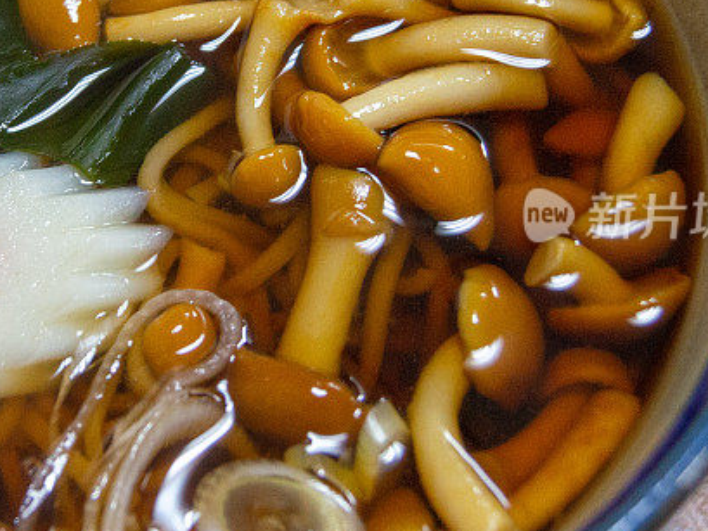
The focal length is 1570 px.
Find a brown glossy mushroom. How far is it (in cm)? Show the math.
Location: (480, 47)
Edge pixels: (354, 45), (582, 66)
Size in the image = √((582 - 354)² + (66 - 45)²) = 229 px
Physical size ≈ 3.1 cm
Distance from the camera = focal length · physical size / size in the image = 1570 · 3.1 / 229 = 21.3 cm
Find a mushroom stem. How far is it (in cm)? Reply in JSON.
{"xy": [457, 466], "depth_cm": 18.1}
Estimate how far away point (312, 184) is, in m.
0.203
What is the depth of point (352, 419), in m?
0.185
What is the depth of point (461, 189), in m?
0.197
